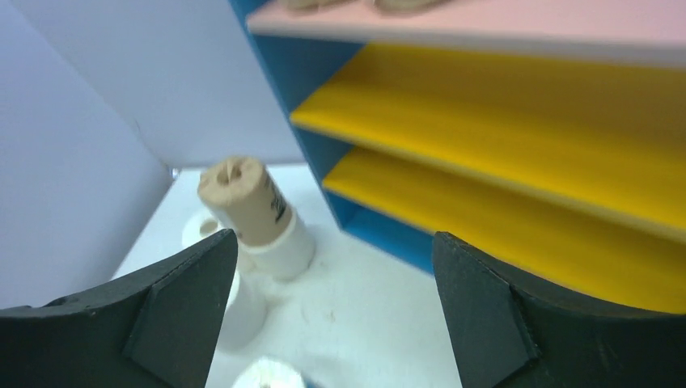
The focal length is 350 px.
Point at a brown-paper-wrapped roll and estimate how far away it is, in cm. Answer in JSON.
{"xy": [239, 191], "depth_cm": 49.6}
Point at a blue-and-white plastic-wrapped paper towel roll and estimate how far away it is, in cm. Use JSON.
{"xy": [263, 368], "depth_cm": 42.3}
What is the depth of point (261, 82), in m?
0.68
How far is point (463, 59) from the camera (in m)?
0.43
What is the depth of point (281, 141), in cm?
79.6
